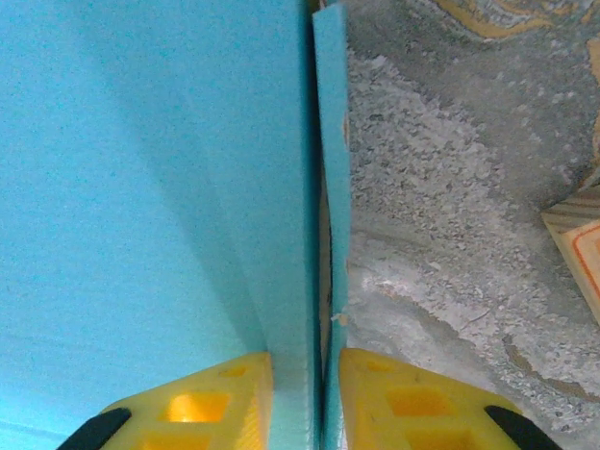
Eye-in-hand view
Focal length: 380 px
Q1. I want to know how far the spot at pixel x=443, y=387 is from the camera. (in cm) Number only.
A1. 7.0

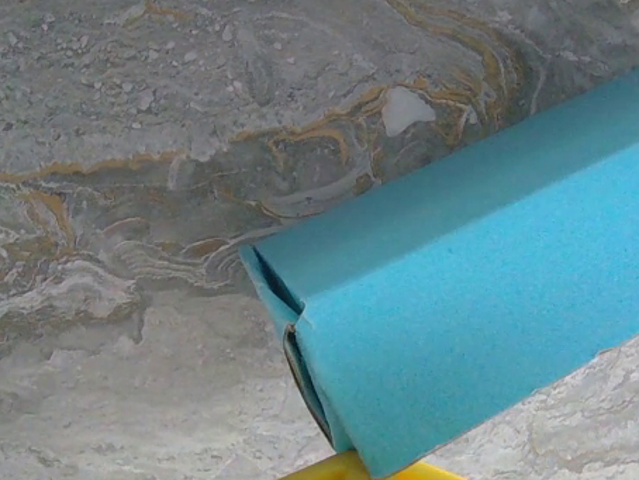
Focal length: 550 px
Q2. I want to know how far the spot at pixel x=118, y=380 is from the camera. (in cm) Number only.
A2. 20.8

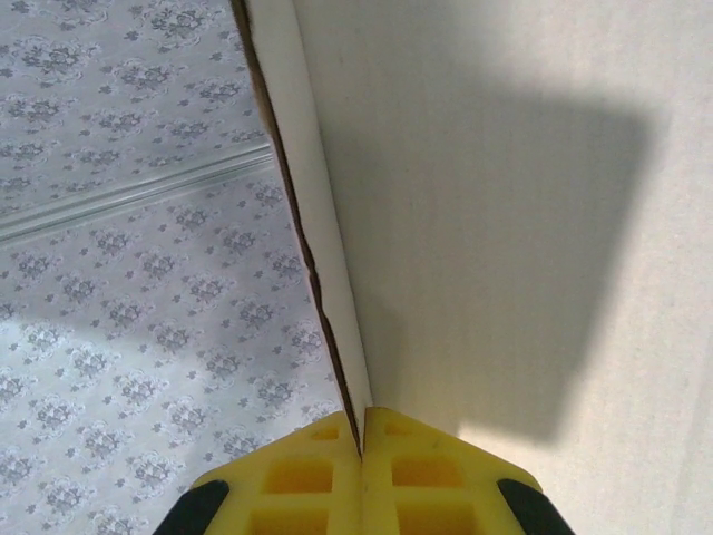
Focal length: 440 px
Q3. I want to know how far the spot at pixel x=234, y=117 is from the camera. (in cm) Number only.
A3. 59.8

